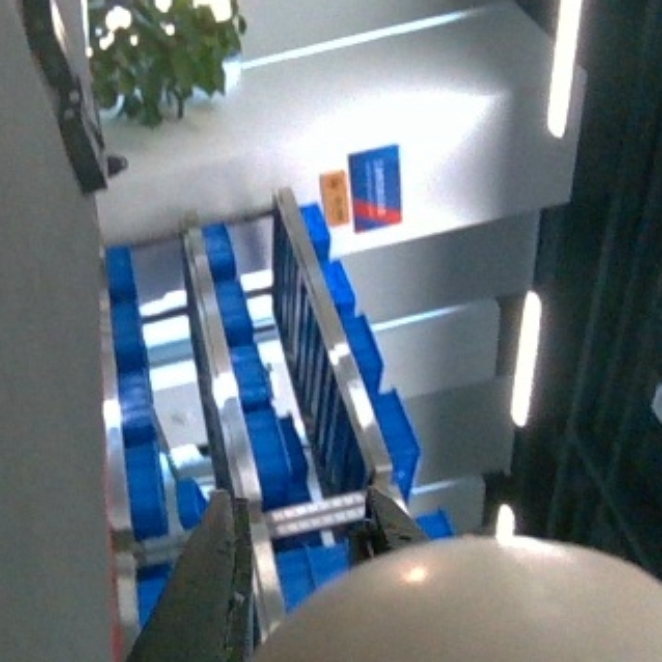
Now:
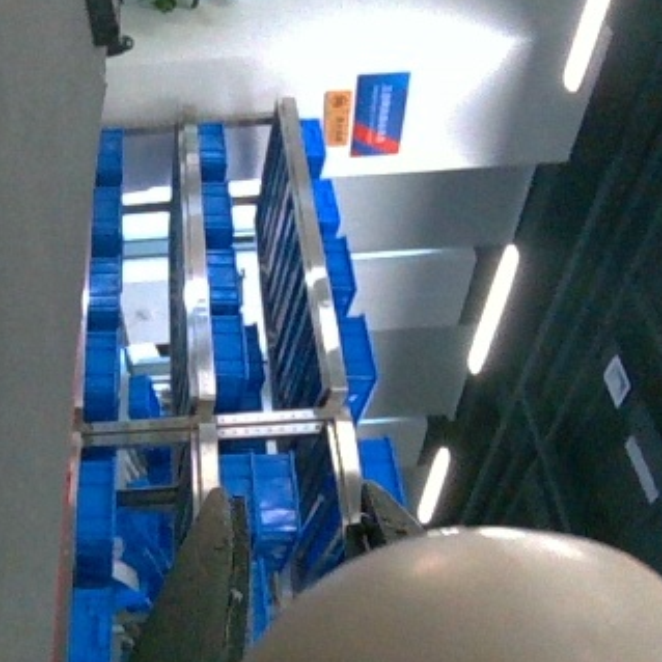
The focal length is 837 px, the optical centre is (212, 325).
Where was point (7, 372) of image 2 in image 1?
[36, 547]
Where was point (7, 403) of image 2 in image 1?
[40, 578]
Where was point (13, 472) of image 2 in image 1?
[55, 645]
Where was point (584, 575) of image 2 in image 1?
on the gripper
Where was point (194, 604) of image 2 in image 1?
on the gripper
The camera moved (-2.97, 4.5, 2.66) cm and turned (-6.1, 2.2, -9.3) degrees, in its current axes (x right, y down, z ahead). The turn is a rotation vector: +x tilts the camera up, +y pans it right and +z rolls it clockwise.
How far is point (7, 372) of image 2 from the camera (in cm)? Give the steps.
Match in image 1: (36, 547)
Lens distortion: small
Without the rotation = (36, 547) rotated by (6.1, -2.2, 9.3) degrees = (-20, 423)
Disparity in y = 423 - 372 = 51 px
Pixels from centre = 423 - 325 = 98 px
Depth = (focal length * move down - pixels from centre * move ahead) / disparity = (837 * 4.5 - 98 * 2.66) / 51 = (3766.5 - 260.68) / 51 = 3505.82 / 51 = 68.7 cm
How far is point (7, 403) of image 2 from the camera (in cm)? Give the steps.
Match in image 1: (40, 578)
Lens distortion: small
Without the rotation = (40, 578) rotated by (6.1, -2.2, 9.3) degrees = (-20, 453)
Disparity in y = 453 - 403 = 50 px
Pixels from centre = 453 - 325 = 128 px
Depth = (focal length * move down - pixels from centre * move ahead) / disparity = (837 * 4.5 - 128 * 2.66) / 50 = (3766.5 - 340.48) / 50 = 3426.02 / 50 = 68.5 cm
